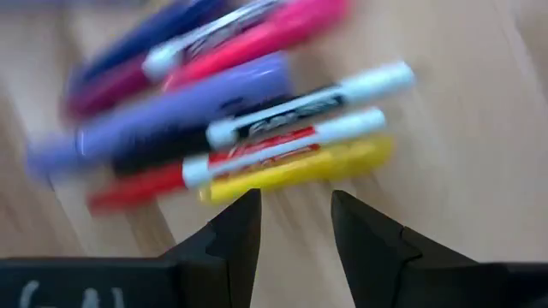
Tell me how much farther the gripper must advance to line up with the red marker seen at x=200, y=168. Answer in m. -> 0.017 m.
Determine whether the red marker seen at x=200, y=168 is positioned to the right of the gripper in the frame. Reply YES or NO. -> NO
